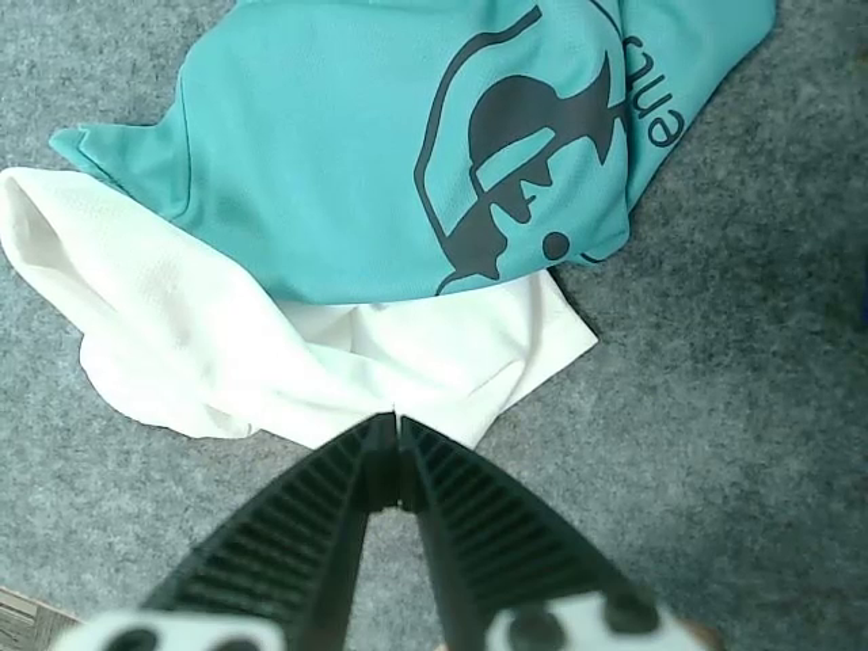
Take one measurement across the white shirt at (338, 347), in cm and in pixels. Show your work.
Actual size ≈ 17.7 cm
Edge pixels: (27, 282), (534, 388)
Size in pixels = √((534 - 27)² + (388 - 282)²) = 518 px
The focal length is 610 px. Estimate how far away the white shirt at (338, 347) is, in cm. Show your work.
Distance = focal length × actual size / size in pixels = 610 × 17.7 / 518 = 20.8 cm
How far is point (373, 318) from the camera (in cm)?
22.6
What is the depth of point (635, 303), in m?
0.239
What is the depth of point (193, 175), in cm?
22.9
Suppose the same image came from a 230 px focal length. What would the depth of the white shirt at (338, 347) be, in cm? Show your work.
Distance = focal length × actual size / size in pixels = 230 × 17.7 / 518 = 7.9 cm
